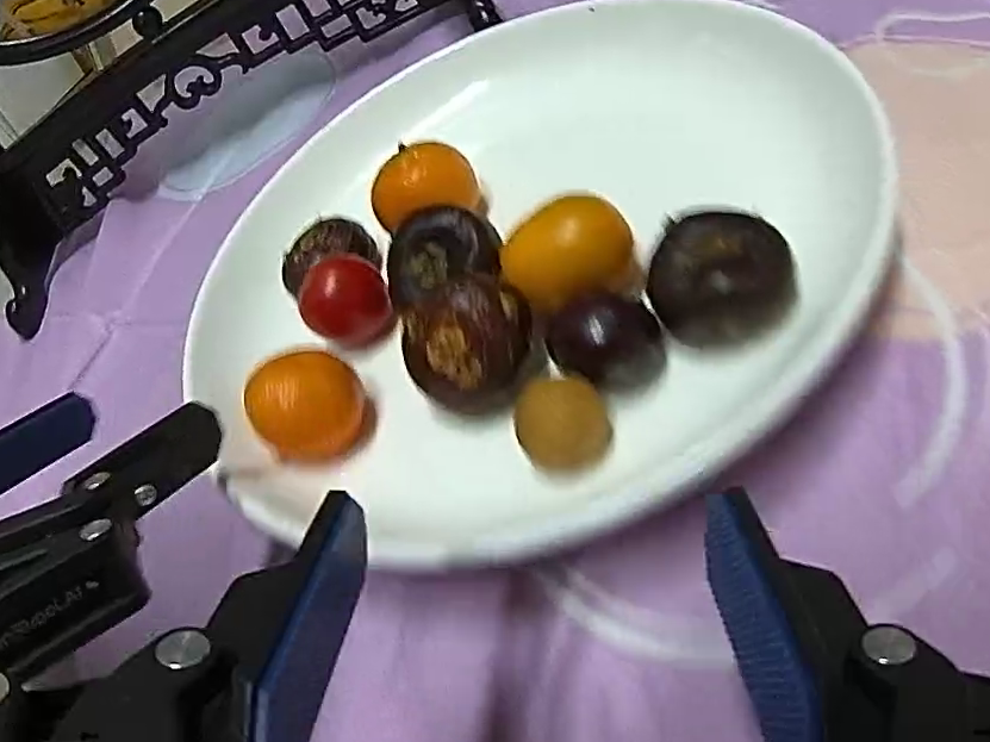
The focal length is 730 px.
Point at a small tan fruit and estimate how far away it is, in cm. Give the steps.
Location: (564, 421)
Edge pixels: (555, 376), (569, 474)
Size in the image = √((569 − 555)² + (474 − 376)²) = 99 px
Real size ≈ 2.5 cm
Distance = focal length × real size / size in the image = 730 × 2.5 / 99 = 18.4 cm
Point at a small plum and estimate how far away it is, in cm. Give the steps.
Location: (605, 337)
Edge pixels: (558, 367), (655, 319)
Size in the image = √((655 − 558)² + (367 − 319)²) = 108 px
Real size ≈ 2.9 cm
Distance = focal length × real size / size in the image = 730 × 2.9 / 108 = 19.6 cm
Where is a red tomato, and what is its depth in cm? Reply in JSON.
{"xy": [346, 299], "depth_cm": 24.5}
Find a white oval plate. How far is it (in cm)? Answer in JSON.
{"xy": [671, 55], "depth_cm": 28.5}
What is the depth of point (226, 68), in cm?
42.3
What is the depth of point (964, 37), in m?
0.256
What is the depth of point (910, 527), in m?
0.154
